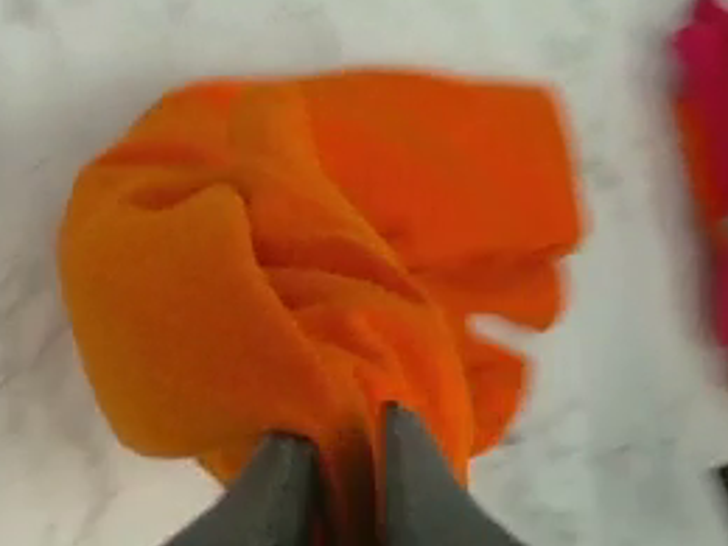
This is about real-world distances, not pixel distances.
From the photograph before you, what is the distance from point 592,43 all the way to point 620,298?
0.156m

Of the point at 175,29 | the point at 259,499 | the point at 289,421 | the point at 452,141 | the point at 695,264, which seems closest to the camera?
the point at 259,499

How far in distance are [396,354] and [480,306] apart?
0.373 meters

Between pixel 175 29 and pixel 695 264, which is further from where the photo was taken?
pixel 695 264

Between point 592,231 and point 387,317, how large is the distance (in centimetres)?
46.9

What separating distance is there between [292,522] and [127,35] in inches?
15.67

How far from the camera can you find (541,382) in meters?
0.574

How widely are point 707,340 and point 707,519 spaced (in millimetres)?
108

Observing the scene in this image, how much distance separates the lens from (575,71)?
2.114 feet

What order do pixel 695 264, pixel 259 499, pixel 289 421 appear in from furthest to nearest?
pixel 695 264 → pixel 289 421 → pixel 259 499

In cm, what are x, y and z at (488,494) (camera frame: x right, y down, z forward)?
(6.1, 10.8, 53.5)

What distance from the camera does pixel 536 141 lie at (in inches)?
22.68

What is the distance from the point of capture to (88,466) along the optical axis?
420mm

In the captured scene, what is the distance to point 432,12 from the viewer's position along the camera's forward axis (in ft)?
1.921

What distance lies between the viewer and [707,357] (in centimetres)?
66.0

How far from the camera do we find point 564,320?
592 millimetres

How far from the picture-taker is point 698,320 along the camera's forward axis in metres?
0.662

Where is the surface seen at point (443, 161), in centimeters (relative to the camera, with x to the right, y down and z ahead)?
(3.8, -5.3, 52.1)

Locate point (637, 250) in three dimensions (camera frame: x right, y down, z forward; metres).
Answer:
(0.159, -0.013, 0.644)

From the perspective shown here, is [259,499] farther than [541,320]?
No

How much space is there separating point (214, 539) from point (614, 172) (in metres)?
0.576

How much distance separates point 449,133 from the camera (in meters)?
0.533

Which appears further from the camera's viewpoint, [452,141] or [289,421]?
[452,141]
